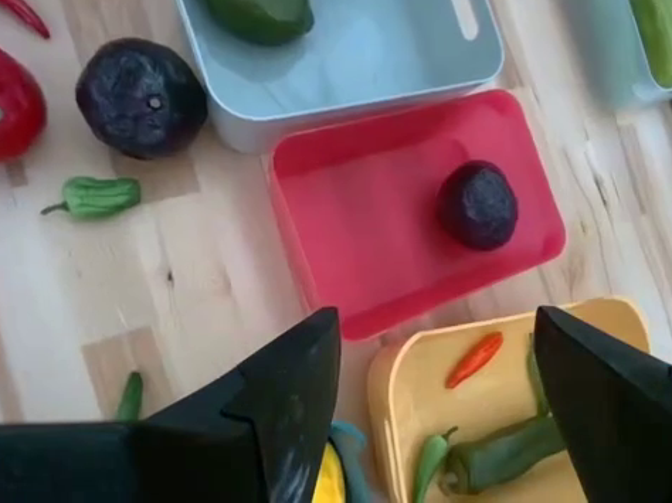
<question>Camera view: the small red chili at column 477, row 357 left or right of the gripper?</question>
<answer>right</answer>
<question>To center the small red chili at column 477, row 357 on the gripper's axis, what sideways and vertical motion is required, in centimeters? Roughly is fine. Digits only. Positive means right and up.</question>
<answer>(5, -14)</answer>
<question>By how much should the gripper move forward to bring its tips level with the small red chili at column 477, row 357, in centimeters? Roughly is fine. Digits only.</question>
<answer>21</answer>
